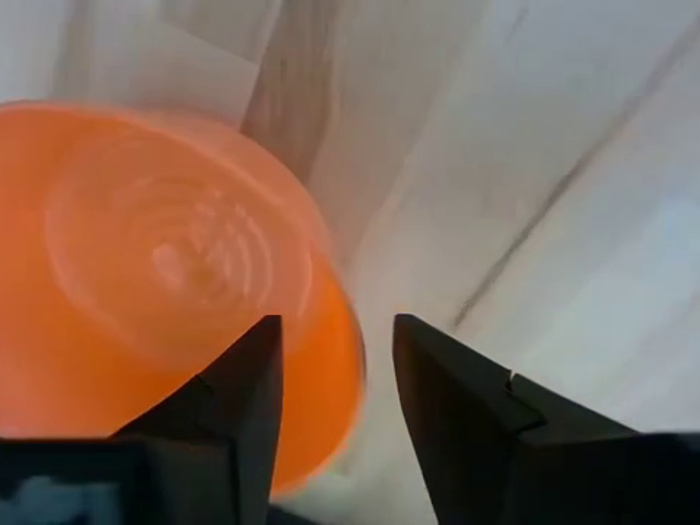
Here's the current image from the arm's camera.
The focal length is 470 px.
Compared with point (x=110, y=24), is point (x=605, y=279) closer to the camera? Answer in JSON.

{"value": false}

What's the depth of point (x=210, y=245) in this frame? Give it in centimeters. Answer in JSON.

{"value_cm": 13.9}

How much distance separates the camera from point (x=333, y=371)? Give it in centimeters. Answer in JSON.

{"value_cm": 13.0}

